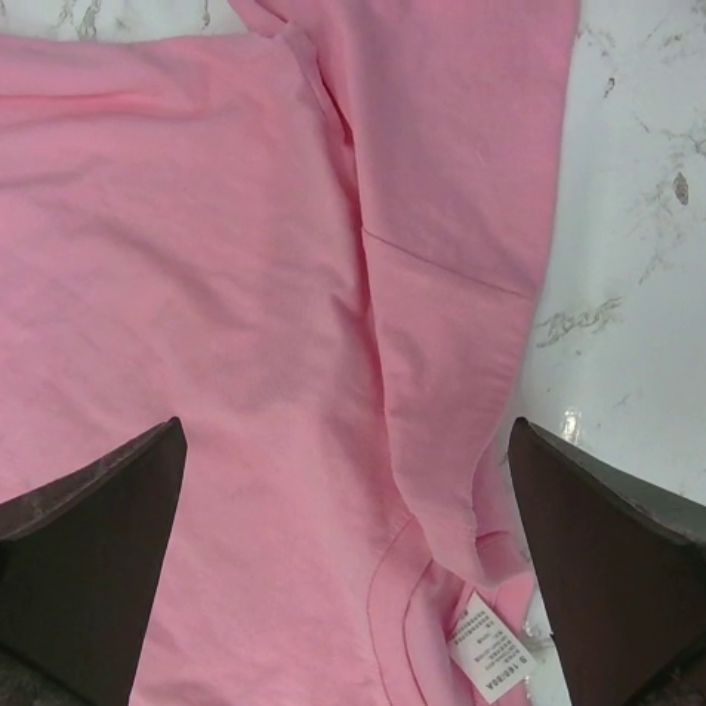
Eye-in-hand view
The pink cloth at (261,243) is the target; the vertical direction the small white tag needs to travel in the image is up.
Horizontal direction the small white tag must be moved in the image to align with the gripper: left.
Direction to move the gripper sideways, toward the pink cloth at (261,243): left.
